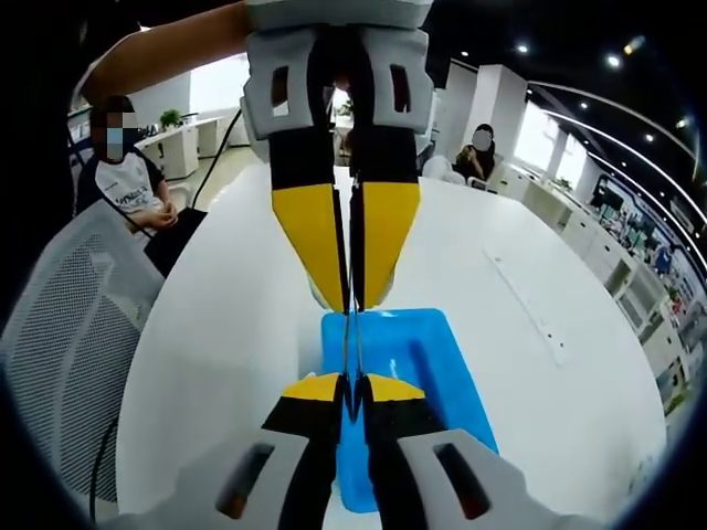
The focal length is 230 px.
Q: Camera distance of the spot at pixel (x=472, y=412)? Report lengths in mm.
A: 153 mm or so.
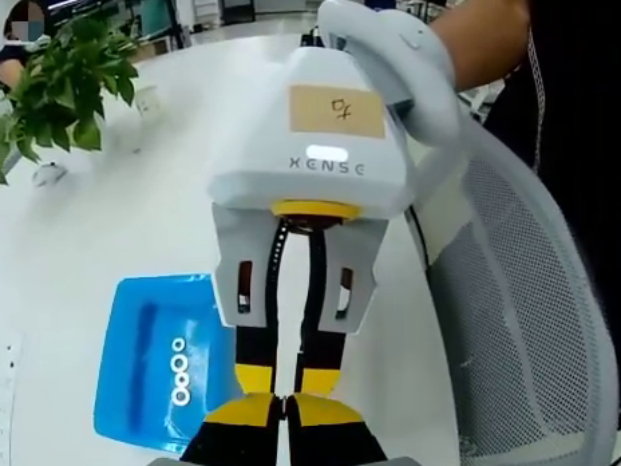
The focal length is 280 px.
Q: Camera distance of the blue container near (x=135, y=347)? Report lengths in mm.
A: 247 mm or so.
